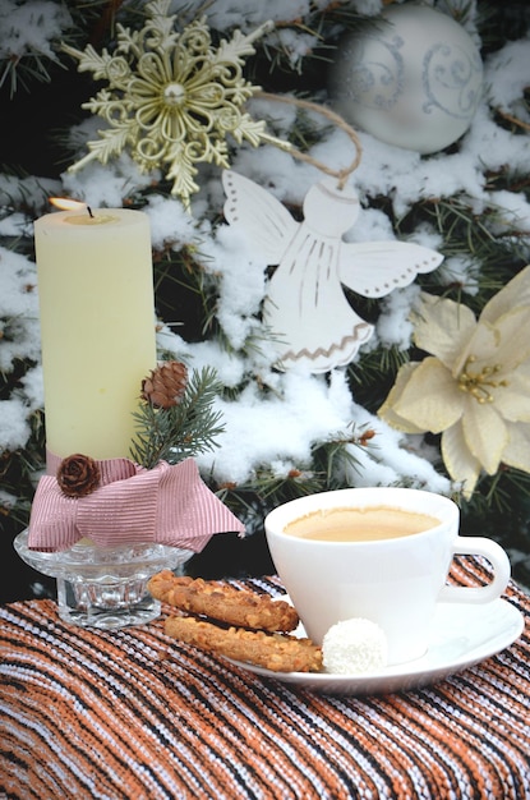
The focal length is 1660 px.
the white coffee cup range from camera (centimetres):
71.4
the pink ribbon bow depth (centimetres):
76.1
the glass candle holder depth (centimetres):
79.6
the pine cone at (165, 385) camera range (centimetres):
77.3
